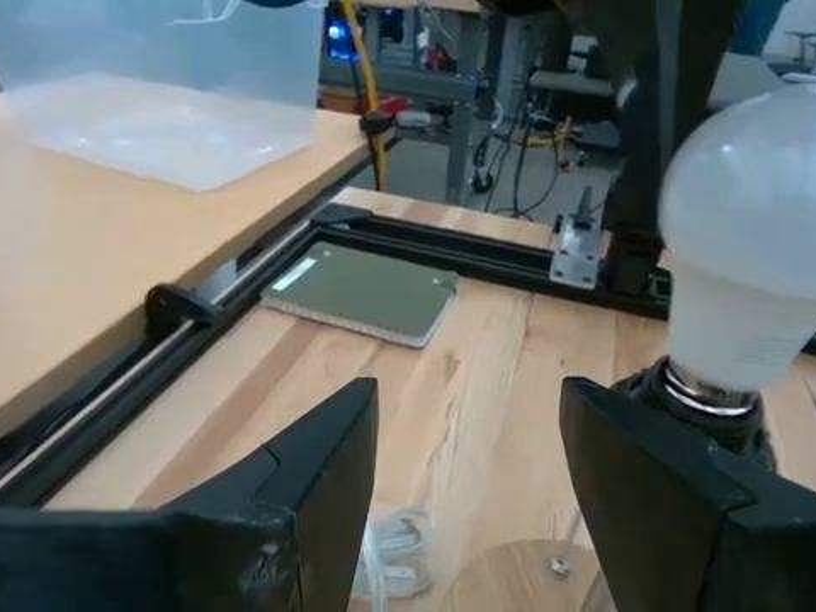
| the bulb @ x=789, y=184 ahead of fingertips along the tool axis | 2.1 cm |
| TCP correction for the bulb @ x=789, y=184 | 6.7 cm right, then 4.1 cm up |
